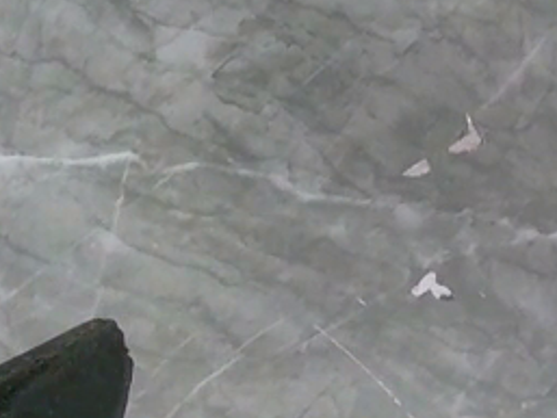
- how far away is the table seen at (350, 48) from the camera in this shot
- about 21.8 centimeters
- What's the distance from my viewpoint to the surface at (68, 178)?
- about 21.2 centimeters
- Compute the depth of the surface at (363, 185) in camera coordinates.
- about 22.4 centimeters
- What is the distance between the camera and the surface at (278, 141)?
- about 21.9 centimeters
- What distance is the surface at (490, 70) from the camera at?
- about 22.4 centimeters
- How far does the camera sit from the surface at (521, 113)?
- about 22.7 centimeters
